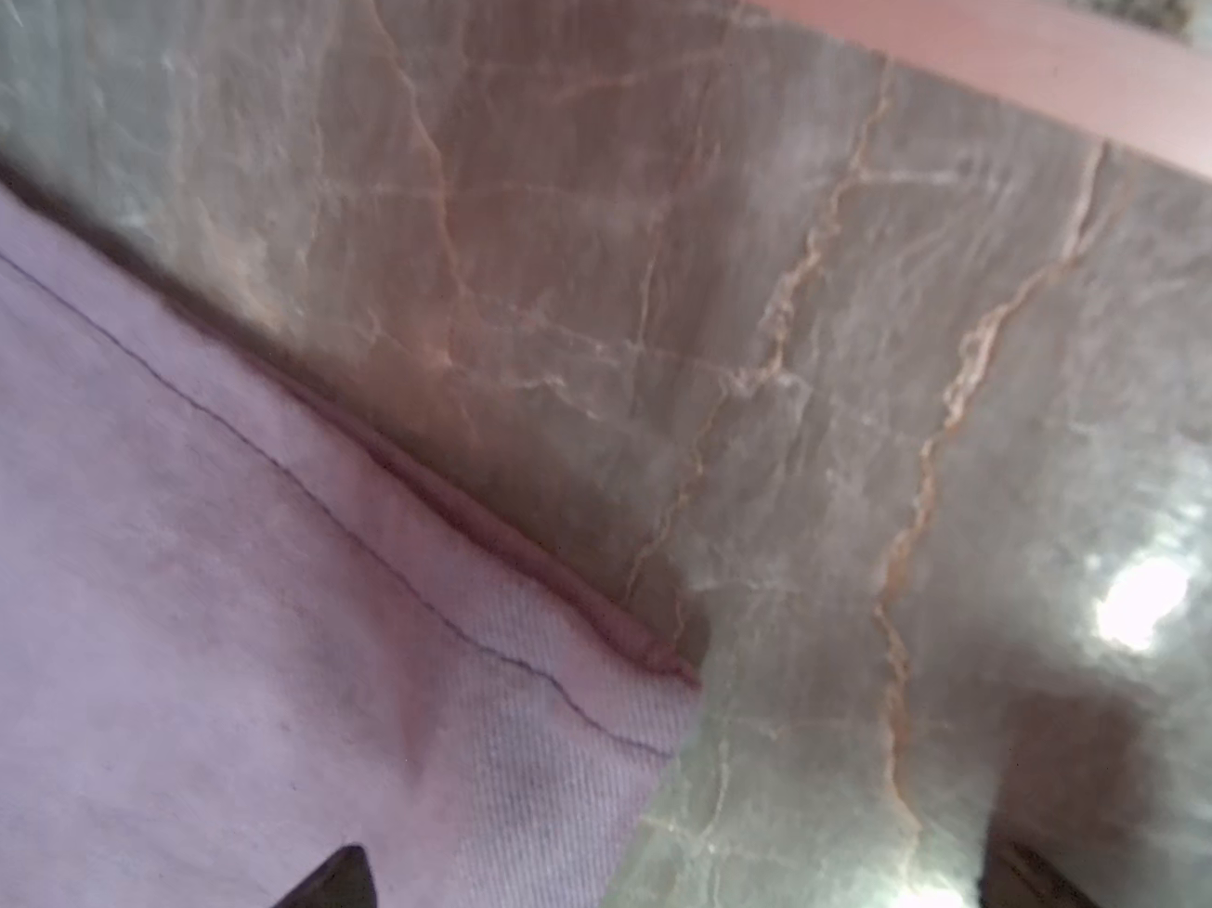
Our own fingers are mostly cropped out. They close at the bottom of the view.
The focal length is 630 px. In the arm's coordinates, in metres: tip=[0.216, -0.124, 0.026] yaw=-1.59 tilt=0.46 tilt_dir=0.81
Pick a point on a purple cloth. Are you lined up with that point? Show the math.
Purple cloth: at (170, 652)
Going straight down, the gripper lands at: (695, 824)
Error right in the picture: about -0.119 m
Error up in the picture: about 0.018 m
Picture right, in the arm's axes = (cos(yaw), sin(yaw)) = (cos(-1.59), sin(-1.59)) = (-0.019, -1.000)
Picture up, in the arm's axes = (-sin(yaw), cos(yaw)) = (1.000, -0.019)
Move = error right * picture right + error up * picture up = -0.119 * (-0.019, -1.000) + 0.018 * (1.000, -0.019) = (0.020, 0.119) m
Target = tip + move = (0.216, -0.124) + (0.020, 0.119) = (0.236, -0.005) m
Length of the move = sqrt(0.020^2 + 0.119^2) = 0.121 m
Lined up (within 0.02 m)? 0.121 >= 0.02, so no
